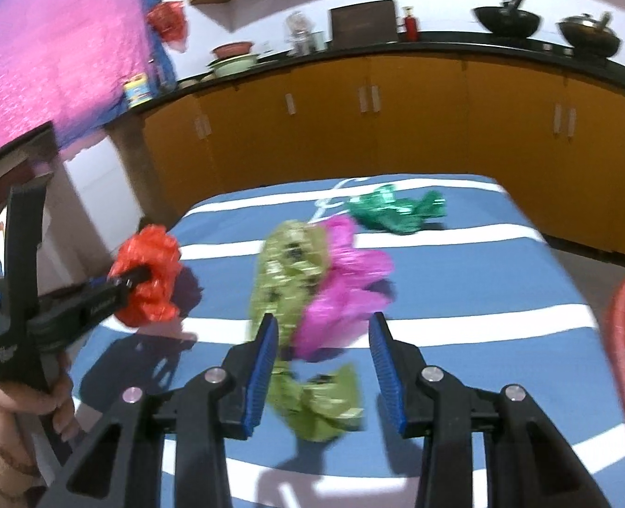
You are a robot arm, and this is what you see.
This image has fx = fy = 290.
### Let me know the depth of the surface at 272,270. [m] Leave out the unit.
0.223

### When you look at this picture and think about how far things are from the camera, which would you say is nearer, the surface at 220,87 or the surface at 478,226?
surface at 478,226

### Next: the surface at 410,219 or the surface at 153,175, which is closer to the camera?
surface at 410,219

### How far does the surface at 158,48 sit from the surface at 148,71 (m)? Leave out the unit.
0.187

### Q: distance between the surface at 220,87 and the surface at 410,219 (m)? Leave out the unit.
1.393

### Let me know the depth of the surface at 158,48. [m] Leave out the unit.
1.273

